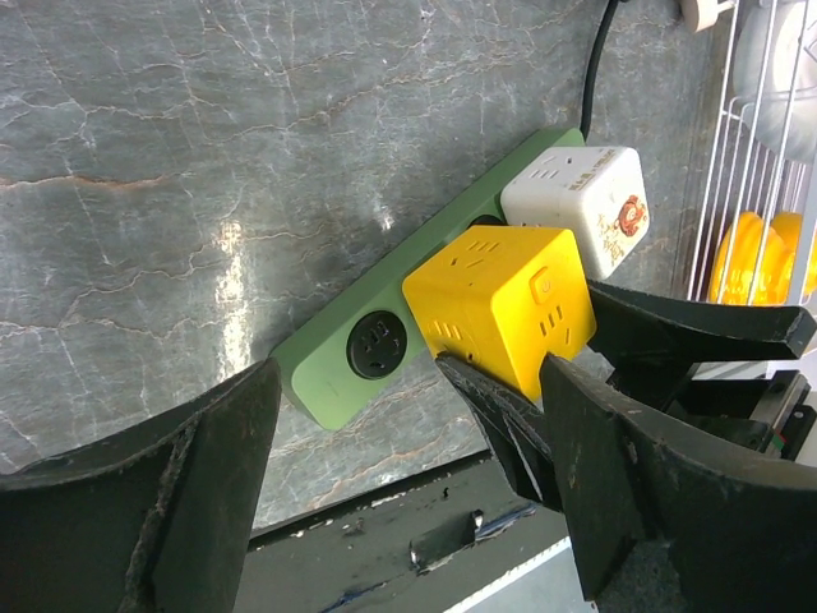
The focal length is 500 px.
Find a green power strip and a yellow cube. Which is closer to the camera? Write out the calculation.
Green power strip: pixel (322, 383), depth ≈ 24.6 cm
Yellow cube: pixel (501, 299), depth ≈ 19.6 cm
Compare the depths: 19.6 < 24.6
Closer to the camera: yellow cube
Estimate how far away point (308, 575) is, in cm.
29.6
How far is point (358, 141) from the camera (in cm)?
26.5
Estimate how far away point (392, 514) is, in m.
0.33
